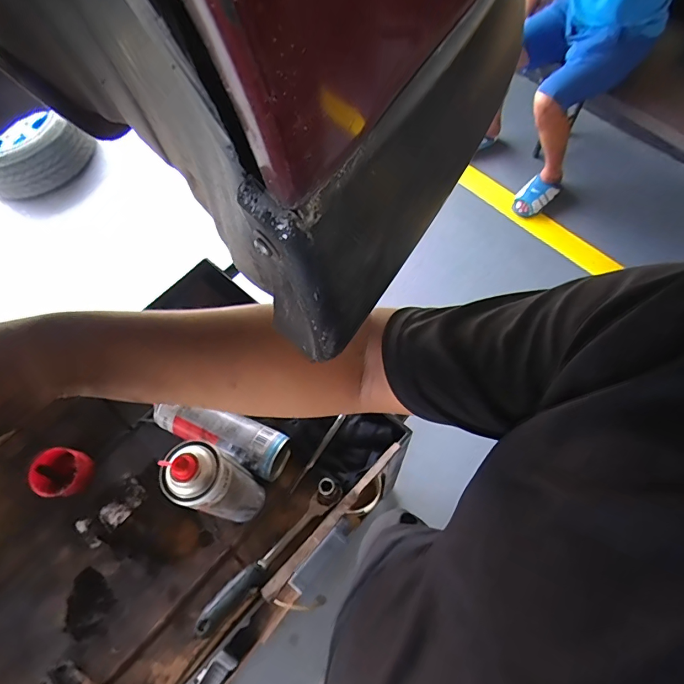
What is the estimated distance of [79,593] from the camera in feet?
1.889

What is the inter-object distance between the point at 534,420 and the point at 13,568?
2.272 feet

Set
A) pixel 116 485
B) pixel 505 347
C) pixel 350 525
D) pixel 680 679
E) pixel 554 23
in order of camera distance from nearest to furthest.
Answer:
pixel 680 679, pixel 505 347, pixel 116 485, pixel 350 525, pixel 554 23

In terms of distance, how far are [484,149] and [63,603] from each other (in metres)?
2.016

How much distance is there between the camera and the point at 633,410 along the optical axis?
206 millimetres

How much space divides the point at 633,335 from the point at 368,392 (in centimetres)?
19.8

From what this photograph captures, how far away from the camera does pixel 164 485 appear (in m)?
0.442

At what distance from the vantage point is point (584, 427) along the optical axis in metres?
0.220

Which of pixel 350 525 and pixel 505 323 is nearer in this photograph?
pixel 505 323

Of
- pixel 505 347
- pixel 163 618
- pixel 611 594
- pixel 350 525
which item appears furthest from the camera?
pixel 350 525

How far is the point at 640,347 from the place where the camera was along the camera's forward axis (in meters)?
0.210

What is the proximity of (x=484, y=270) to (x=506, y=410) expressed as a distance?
1510 mm

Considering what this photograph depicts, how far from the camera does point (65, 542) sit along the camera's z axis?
60.0 centimetres

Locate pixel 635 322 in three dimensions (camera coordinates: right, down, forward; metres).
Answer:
(0.147, -0.010, 0.216)

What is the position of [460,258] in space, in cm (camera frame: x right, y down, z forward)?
(45.5, -32.2, 166.7)

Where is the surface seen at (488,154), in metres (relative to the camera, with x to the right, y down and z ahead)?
(0.646, -0.827, 1.912)

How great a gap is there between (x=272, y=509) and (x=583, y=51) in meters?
1.567

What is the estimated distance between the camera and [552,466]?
0.743 feet

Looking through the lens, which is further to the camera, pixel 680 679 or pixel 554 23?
pixel 554 23

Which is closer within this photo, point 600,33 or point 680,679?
point 680,679

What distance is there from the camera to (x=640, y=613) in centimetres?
17.6

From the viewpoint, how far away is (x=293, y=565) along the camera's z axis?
1.735ft

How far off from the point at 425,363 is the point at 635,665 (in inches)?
7.25
